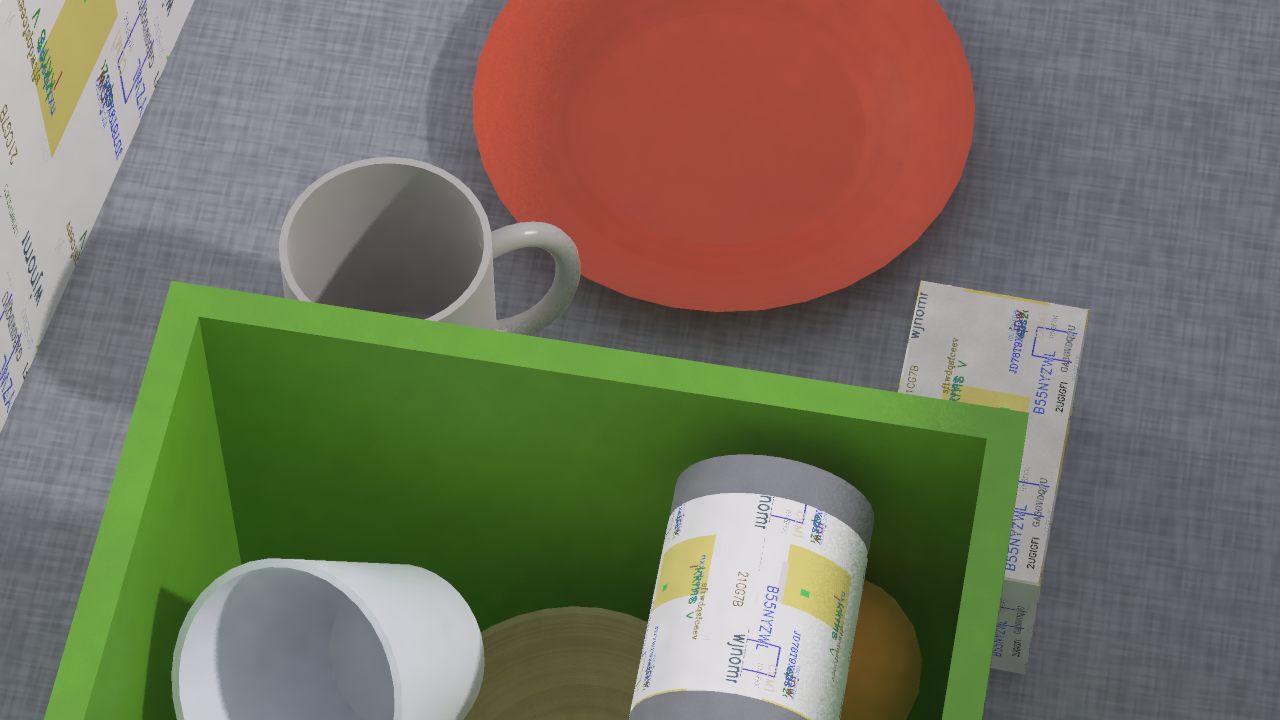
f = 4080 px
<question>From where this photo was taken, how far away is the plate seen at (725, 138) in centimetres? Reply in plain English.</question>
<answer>Looking through the camera, the plate seen at (725, 138) is about 171 cm away.</answer>
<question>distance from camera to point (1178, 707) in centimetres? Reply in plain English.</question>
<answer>The depth of point (1178, 707) is 158 cm.</answer>
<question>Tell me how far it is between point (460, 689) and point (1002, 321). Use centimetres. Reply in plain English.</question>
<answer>Point (1002, 321) lies at a distance from point (460, 689) of about 29 cm.</answer>
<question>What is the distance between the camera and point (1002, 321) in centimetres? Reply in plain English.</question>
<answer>The distance from the camera to point (1002, 321) is 158 cm.</answer>
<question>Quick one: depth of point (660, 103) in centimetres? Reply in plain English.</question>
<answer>From the viewpoint of this photo, point (660, 103) is 172 cm away.</answer>
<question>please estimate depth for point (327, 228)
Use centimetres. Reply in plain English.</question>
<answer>The estimated depth of point (327, 228) from the camera is 160 cm.</answer>
